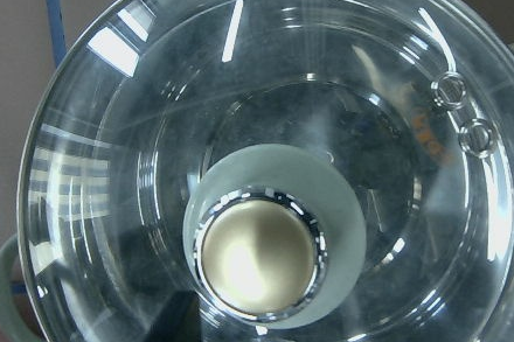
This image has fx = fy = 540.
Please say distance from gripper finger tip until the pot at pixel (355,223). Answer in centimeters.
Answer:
4.7
